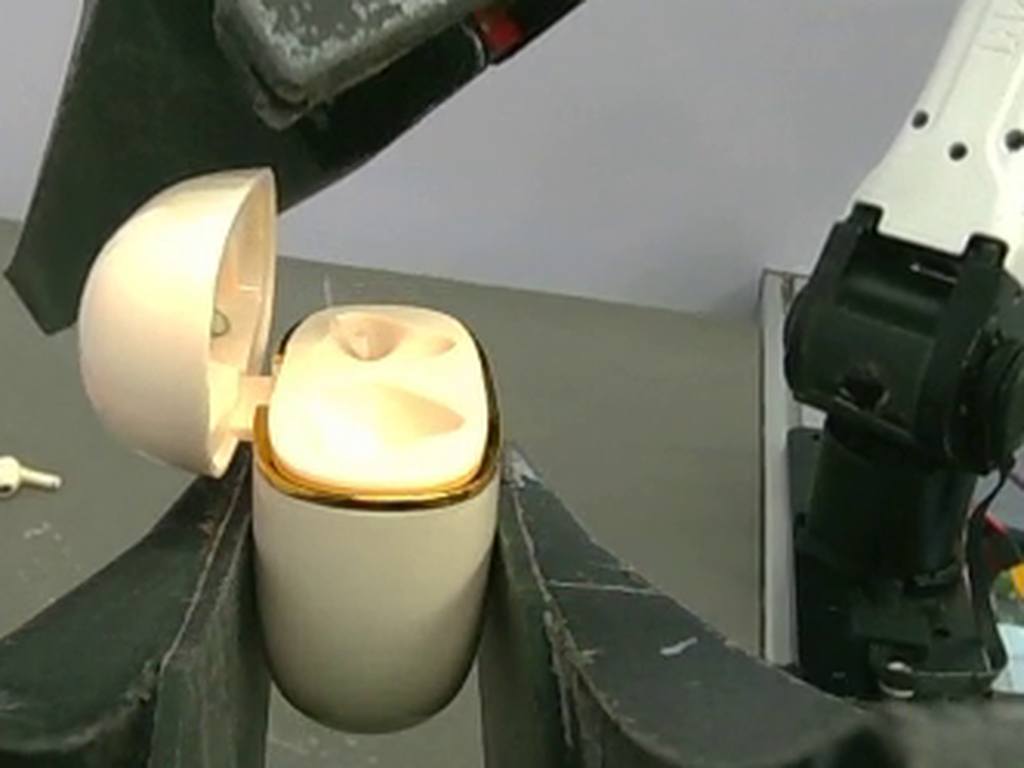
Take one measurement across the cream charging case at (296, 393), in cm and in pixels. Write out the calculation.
Actual size ≈ 5.3 cm
Opposite edges: (163, 192), (470, 655)
Apparent size = √((470 - 163)² + (655 - 192)²) = 556 px
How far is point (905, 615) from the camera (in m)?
0.48
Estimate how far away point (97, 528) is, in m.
0.54
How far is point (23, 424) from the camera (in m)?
0.62
